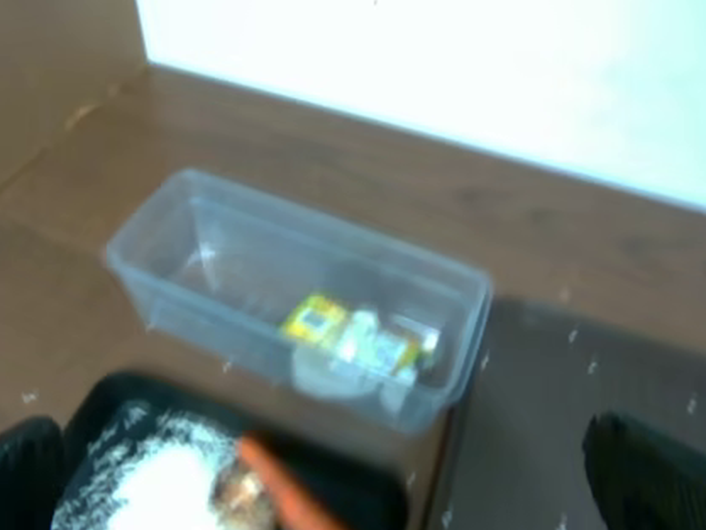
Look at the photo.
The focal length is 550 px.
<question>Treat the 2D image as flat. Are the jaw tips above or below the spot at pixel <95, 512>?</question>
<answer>Above</answer>
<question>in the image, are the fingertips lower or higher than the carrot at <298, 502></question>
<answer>Higher</answer>
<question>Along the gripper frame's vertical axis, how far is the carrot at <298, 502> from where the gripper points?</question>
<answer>Down by 0.282 m</answer>
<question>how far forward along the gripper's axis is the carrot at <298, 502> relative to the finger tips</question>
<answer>0.216 m</answer>
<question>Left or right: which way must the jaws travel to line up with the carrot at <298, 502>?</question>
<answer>Left</answer>
